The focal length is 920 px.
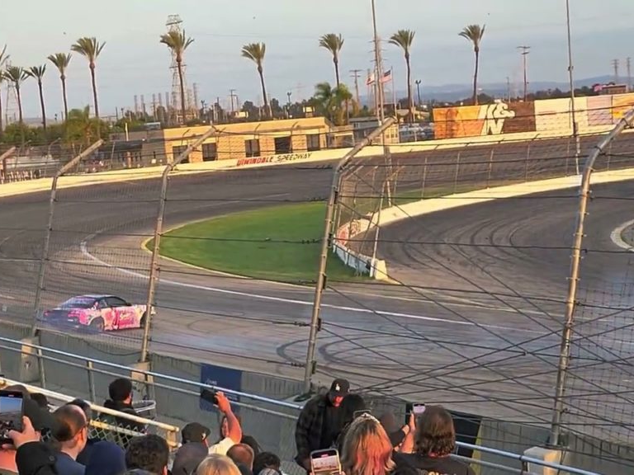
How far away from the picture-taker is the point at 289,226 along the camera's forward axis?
3317 centimetres

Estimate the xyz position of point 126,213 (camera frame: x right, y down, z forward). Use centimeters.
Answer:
(-810, -100, 3955)

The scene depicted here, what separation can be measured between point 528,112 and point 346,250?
38299 mm

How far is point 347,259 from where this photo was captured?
77.4 feet

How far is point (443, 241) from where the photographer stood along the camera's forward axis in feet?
87.2

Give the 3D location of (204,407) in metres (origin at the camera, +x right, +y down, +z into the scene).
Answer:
(-1.12, 1.69, 9.19)

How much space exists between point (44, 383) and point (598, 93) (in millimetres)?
62951

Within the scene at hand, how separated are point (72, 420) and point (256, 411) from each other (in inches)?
154

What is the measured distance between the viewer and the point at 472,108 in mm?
59128

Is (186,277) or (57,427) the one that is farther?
(186,277)

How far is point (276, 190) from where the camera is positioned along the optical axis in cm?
4577

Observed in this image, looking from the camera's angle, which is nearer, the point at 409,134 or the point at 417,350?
the point at 417,350

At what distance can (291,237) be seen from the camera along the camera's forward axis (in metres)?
30.2

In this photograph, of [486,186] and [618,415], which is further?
[486,186]

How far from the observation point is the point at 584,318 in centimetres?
1544

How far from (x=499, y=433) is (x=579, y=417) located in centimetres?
259

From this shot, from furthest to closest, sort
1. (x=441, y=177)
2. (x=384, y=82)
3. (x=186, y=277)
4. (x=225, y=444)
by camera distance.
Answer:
(x=384, y=82), (x=441, y=177), (x=186, y=277), (x=225, y=444)

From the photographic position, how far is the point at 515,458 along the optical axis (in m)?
5.44

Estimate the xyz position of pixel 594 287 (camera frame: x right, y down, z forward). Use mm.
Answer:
(5433, 977, 17890)

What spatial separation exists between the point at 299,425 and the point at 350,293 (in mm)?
14148

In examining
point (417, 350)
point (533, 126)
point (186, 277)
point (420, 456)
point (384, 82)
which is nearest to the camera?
point (420, 456)

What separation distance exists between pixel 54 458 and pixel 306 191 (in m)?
38.6

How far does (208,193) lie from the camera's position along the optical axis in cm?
4399
